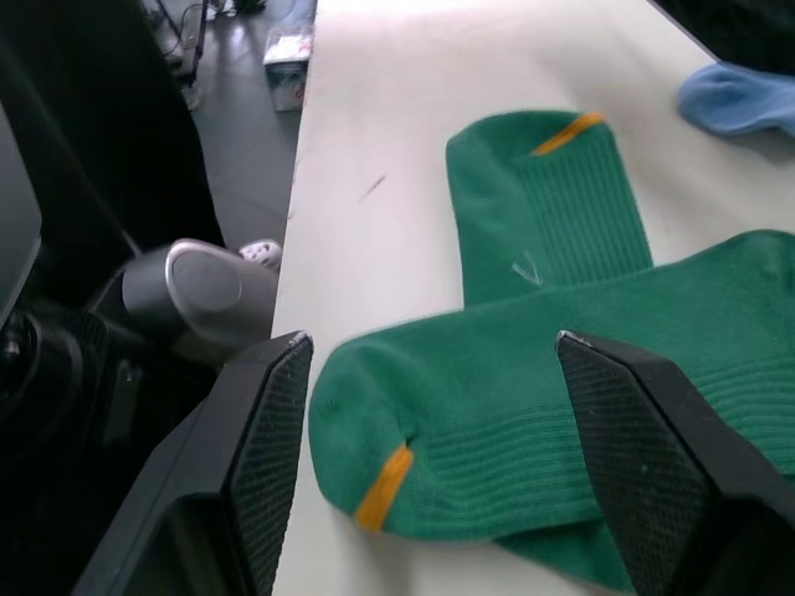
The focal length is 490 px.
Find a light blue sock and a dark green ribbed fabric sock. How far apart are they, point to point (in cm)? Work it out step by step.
Light blue sock: at (727, 99), depth ~ 23.3 cm
Dark green ribbed fabric sock: at (542, 220), depth ~ 19.7 cm
Gap in the image plane ~ 12.2 cm
Depth gap = 23.3 - 19.7 = 3.6 cm
Total distance = sqrt(gap in the image plane**2 + depth gap**2) = sqrt(12.2**2 + 3.6**2) = 12.7 cm
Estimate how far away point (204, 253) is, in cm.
37.4
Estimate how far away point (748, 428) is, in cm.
13.5
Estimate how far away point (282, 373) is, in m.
0.083
